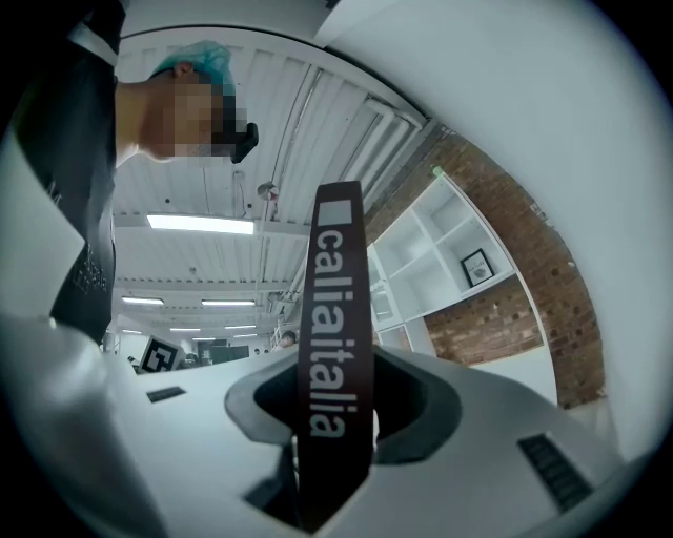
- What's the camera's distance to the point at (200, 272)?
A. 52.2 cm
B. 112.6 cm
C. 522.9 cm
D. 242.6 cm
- D
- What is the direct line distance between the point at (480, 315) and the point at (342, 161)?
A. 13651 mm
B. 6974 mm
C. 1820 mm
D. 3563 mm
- C
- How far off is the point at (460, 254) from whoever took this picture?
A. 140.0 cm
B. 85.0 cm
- B
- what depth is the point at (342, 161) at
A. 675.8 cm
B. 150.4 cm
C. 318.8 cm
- B
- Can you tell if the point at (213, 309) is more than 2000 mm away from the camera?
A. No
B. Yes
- B
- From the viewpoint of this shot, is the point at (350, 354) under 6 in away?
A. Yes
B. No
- A
